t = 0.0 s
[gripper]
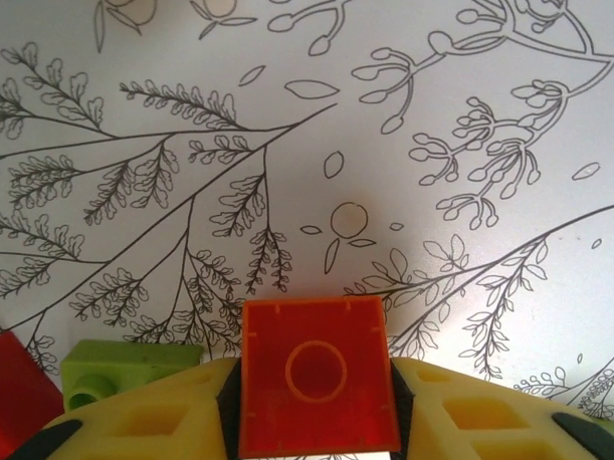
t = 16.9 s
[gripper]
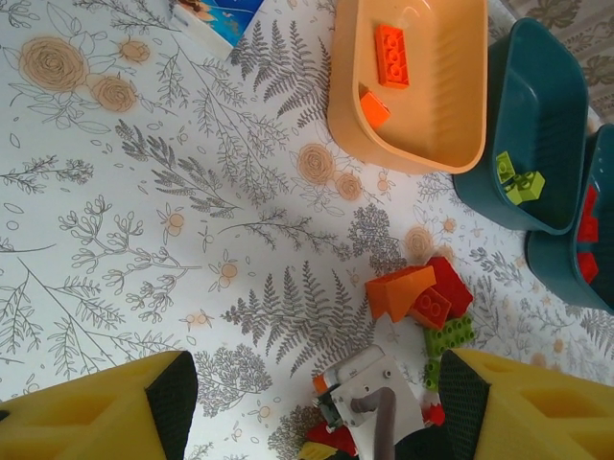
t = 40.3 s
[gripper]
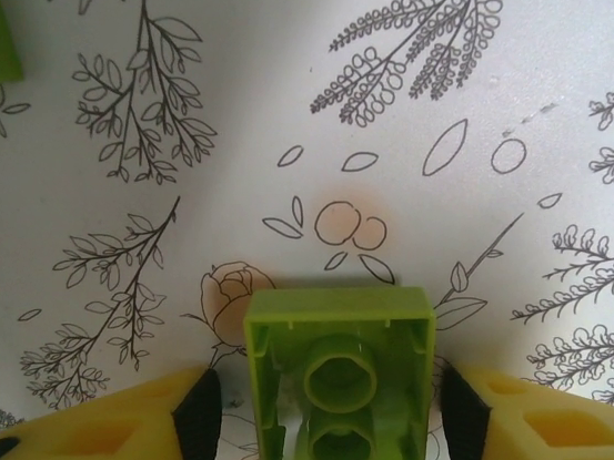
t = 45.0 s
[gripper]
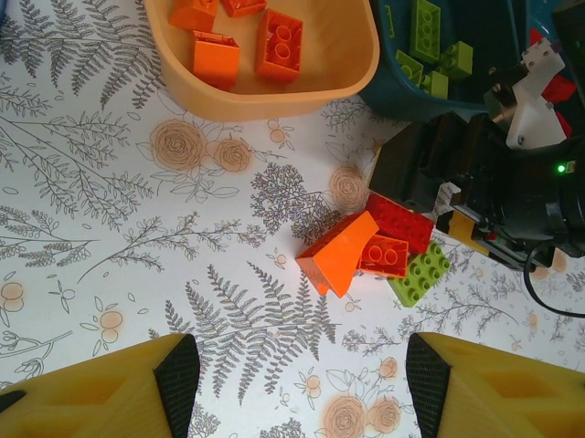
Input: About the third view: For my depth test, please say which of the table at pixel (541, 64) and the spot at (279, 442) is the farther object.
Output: spot at (279, 442)
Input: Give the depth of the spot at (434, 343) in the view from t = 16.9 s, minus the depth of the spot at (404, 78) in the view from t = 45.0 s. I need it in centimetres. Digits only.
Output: 12.0
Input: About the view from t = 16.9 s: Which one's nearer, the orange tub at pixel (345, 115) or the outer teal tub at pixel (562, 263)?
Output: orange tub
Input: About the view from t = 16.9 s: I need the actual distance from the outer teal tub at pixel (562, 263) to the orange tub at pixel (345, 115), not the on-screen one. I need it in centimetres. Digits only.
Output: 32.7
